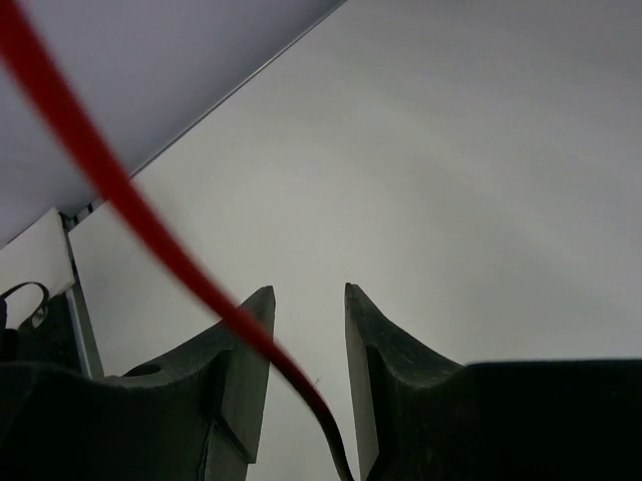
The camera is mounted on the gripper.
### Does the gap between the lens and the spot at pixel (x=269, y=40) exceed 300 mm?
yes

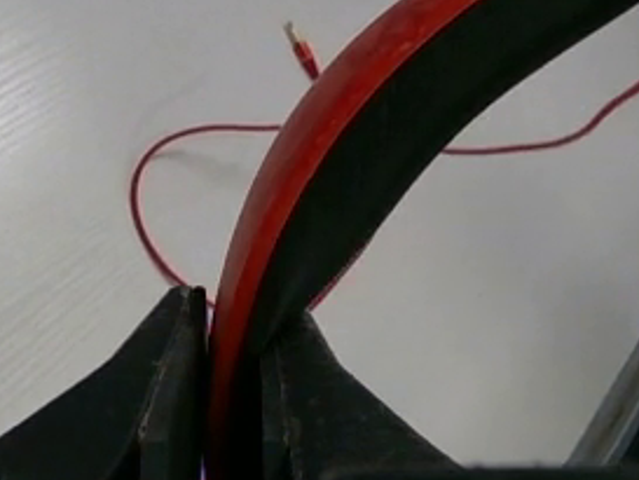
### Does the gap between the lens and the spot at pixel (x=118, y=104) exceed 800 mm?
no

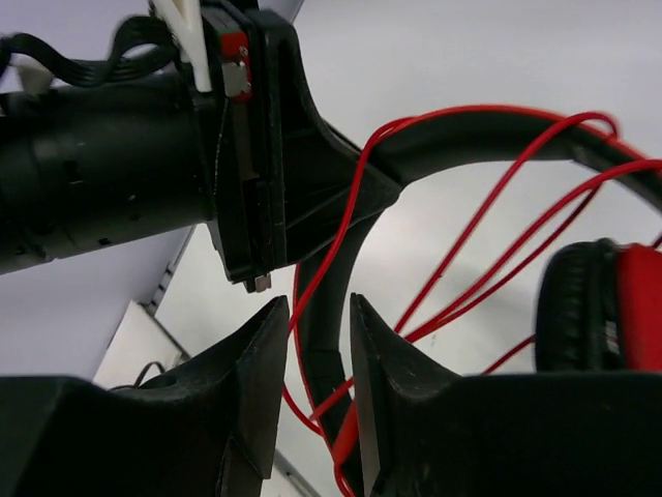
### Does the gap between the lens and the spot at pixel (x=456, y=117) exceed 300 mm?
no

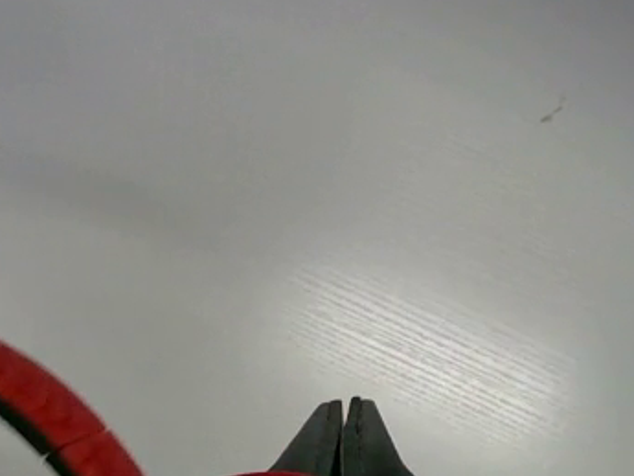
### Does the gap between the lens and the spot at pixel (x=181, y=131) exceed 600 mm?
no

